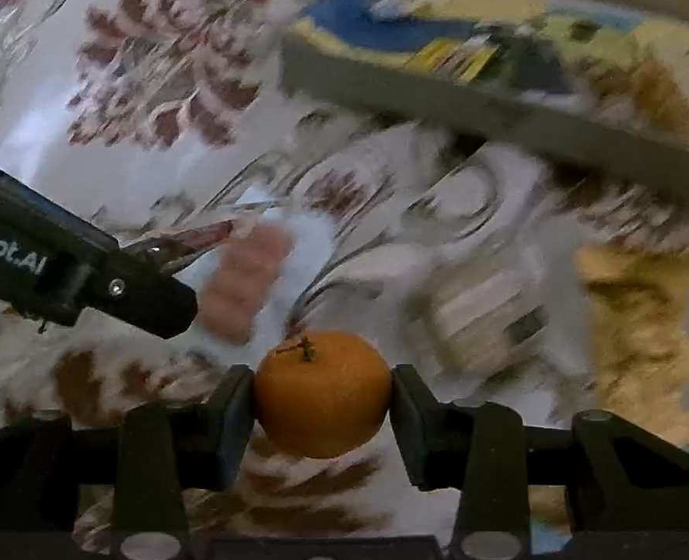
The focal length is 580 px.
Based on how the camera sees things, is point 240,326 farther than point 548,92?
No

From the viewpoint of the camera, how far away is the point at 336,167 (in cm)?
33.6

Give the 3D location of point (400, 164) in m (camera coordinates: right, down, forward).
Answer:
(0.033, -0.067, 0.335)

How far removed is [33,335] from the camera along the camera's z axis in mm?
256

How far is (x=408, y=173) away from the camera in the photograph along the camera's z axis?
0.33 metres

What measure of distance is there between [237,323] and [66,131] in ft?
0.63

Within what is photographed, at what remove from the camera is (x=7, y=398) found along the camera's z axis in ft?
0.74

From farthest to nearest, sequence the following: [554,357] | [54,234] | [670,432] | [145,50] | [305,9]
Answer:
[305,9]
[145,50]
[554,357]
[670,432]
[54,234]

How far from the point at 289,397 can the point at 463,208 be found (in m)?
0.18

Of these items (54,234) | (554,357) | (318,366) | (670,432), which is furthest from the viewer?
(554,357)

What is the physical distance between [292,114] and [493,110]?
5.67 inches

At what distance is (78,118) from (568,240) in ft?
1.03

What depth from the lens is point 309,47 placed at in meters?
0.36

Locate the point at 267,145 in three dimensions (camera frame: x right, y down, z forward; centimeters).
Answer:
(-5.1, -8.9, 37.7)

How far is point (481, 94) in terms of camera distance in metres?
0.30

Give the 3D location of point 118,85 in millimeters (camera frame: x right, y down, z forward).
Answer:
(-158, -135, 369)

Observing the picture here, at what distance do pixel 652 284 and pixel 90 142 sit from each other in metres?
0.34

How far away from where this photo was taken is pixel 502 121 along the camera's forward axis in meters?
0.30

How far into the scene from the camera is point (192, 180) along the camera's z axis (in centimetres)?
36.3

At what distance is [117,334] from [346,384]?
17.4cm

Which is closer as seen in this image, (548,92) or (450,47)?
(548,92)

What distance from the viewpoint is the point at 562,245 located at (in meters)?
0.28

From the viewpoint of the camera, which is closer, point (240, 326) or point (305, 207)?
point (240, 326)
